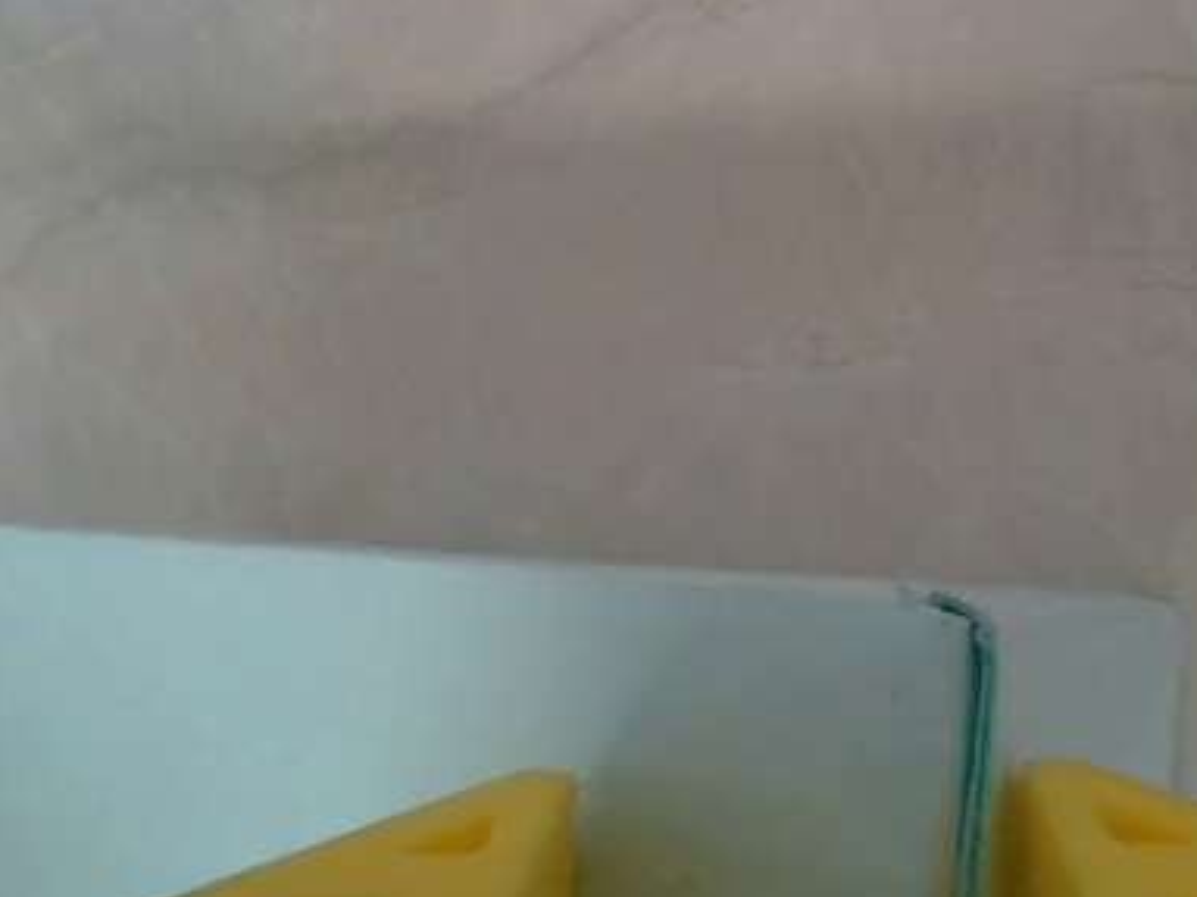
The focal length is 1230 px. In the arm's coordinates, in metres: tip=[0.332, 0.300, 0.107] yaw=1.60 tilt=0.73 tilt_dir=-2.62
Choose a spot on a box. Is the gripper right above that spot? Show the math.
Box: at (260, 679)
Going straight down, the gripper lands at: (795, 832)
Error right in the image ≈ -0.051 m
Error up in the image ≈ 0.010 m
Image right, in the arm's axes = (cos(yaw), sin(yaw)) = (cos(1.60), sin(1.60)) = (-0.029, 1.000)
Image up, in the arm's axes = (-sin(yaw), cos(yaw)) = (-1.000, -0.029)
Move = error right × image right + error up × image up = -0.051 × (-0.029, 1.000) + 0.010 × (-1.000, -0.029) = (-0.009, -0.051) m
Goal = tip + move = (0.332, 0.300) + (-0.009, -0.051) = (0.323, 0.249) m
Length of the move = √((-0.009)² + (-0.051)²) = 0.052 m
Lined up (within 0.02 m)? 0.052 ≥ 0.02, so no
